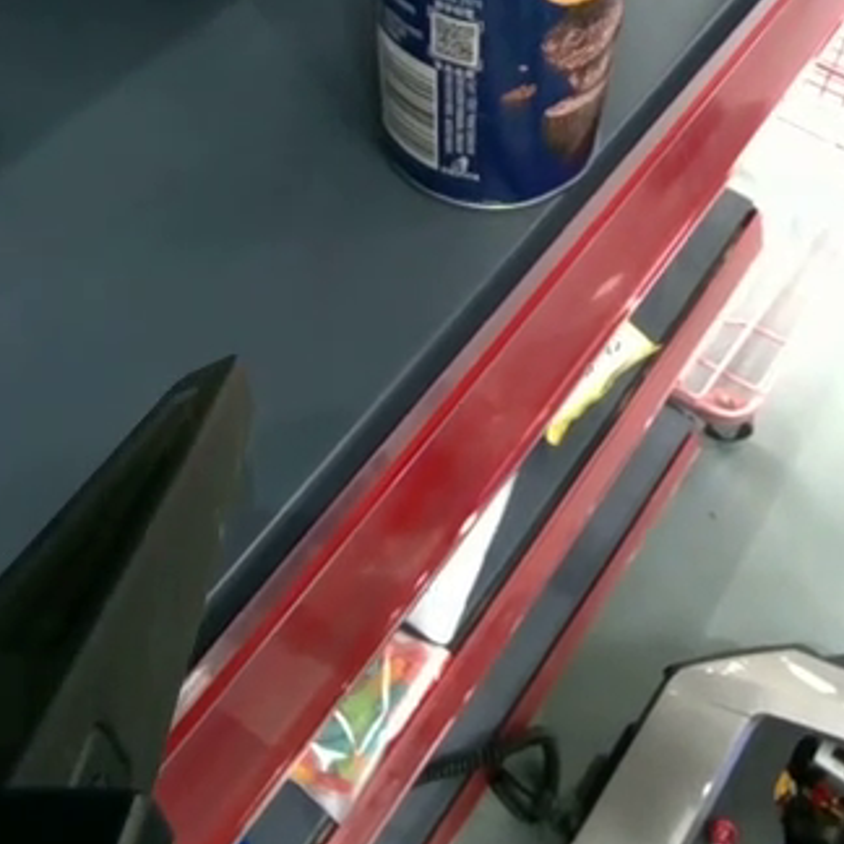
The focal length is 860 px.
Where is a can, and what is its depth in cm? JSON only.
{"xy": [501, 14], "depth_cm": 20.3}
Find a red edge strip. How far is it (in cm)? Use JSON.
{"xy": [293, 652], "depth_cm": 19.9}
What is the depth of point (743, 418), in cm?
118.0
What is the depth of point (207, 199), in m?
0.244
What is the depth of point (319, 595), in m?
0.201
